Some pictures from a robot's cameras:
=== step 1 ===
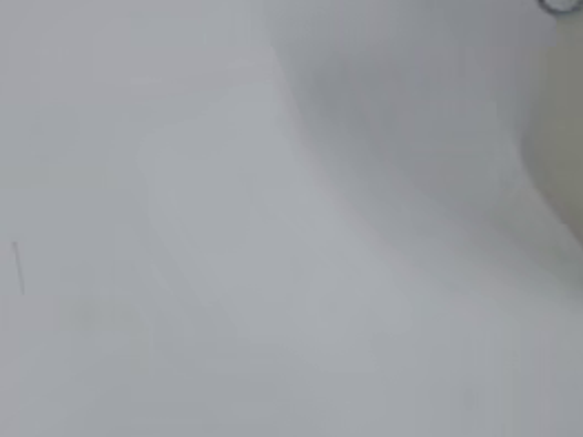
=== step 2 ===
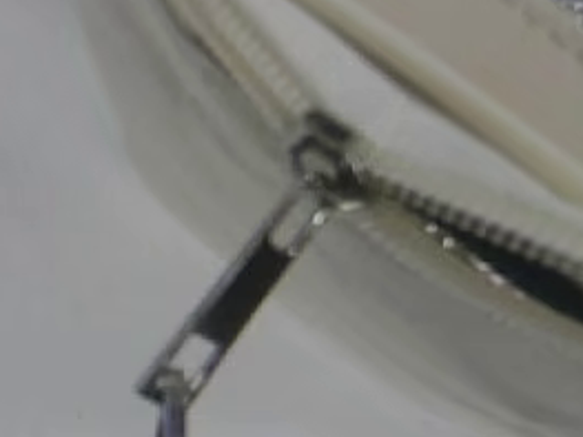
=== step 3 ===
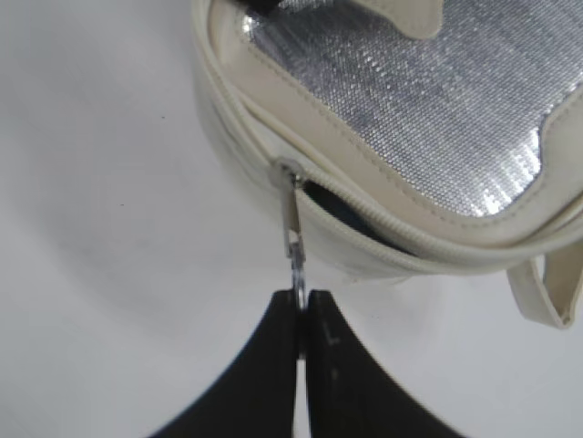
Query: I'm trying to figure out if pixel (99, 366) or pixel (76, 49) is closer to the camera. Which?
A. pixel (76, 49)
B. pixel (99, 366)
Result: B
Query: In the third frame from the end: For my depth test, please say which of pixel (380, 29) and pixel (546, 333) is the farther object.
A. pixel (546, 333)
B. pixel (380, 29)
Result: B
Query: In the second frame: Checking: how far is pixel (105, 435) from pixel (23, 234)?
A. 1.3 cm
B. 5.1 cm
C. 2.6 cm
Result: B
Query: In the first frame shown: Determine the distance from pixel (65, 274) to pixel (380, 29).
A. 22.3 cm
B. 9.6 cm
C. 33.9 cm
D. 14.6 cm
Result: A
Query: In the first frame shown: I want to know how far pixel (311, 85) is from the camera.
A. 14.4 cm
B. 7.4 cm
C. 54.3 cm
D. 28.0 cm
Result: C
